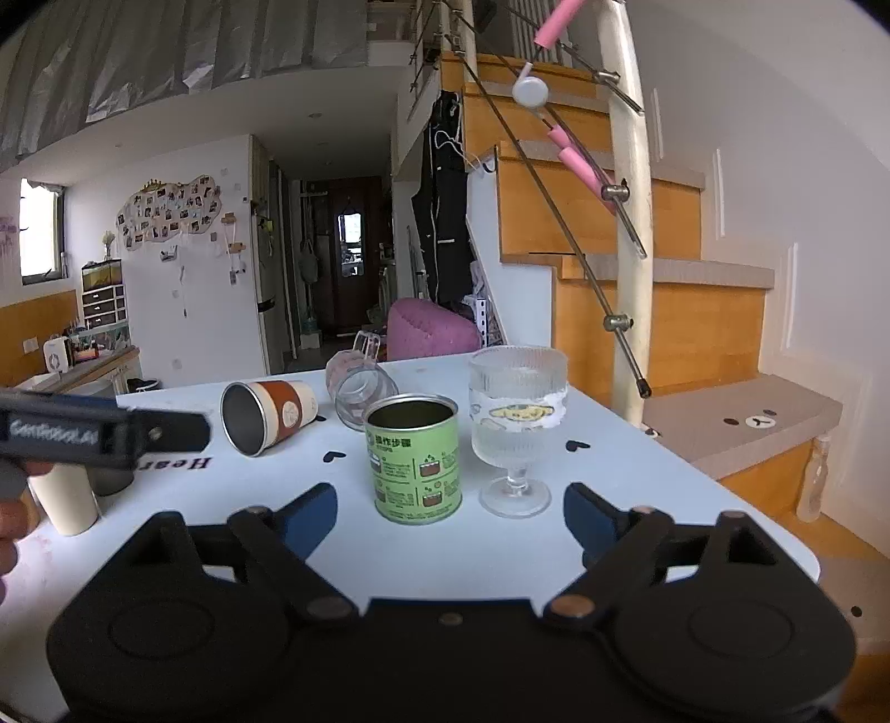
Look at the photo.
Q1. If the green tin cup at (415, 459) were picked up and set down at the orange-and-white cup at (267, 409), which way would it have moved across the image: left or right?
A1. left

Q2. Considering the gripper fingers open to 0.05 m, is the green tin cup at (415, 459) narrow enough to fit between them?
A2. no

